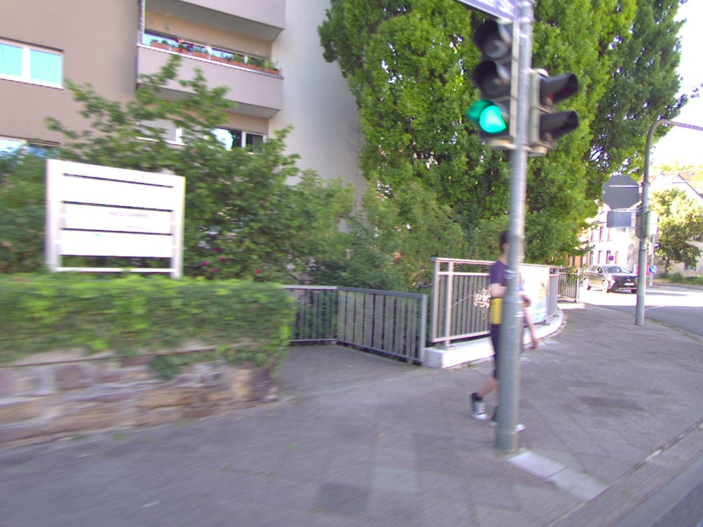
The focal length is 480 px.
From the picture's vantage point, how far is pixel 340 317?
8.16m

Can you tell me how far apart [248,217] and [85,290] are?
411 cm

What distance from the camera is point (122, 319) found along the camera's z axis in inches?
137

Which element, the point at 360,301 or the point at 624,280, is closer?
the point at 360,301

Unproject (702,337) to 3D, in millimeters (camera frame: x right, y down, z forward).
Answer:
(7540, 1530, 10343)

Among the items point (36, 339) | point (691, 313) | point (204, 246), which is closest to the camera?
point (36, 339)

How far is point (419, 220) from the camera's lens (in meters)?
9.52

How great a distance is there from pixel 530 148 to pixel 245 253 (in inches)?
173

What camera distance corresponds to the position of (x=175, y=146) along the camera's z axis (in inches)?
255

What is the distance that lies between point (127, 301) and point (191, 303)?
48 cm

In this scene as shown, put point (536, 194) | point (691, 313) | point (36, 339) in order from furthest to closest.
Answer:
point (691, 313)
point (536, 194)
point (36, 339)

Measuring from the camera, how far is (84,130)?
604 cm

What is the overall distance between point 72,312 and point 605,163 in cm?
1551

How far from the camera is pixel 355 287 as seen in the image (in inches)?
318

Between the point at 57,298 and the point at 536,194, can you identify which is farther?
the point at 536,194

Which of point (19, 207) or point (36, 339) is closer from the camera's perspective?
point (36, 339)

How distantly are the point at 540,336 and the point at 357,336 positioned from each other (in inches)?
134

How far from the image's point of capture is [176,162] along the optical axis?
243 inches

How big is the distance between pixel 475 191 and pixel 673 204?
48.8 metres

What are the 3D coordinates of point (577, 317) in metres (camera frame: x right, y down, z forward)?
(5.63, 1.31, 11.98)

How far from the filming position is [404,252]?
9620 millimetres

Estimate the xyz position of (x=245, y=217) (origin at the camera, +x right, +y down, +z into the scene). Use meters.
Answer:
(-1.62, -0.68, 7.28)

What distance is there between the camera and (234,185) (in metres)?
6.89
